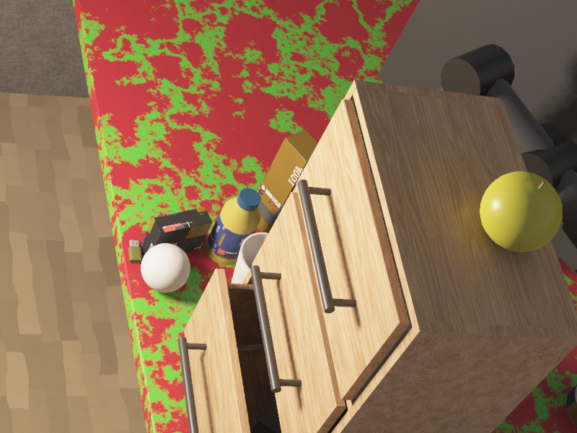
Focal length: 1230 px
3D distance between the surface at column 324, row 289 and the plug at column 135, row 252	0.5 metres
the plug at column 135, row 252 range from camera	1.7 metres
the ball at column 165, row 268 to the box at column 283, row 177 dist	0.2 metres
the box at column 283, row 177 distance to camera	1.7 metres
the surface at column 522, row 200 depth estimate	1.2 metres
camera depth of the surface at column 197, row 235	1.7 metres
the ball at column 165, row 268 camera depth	1.6 metres
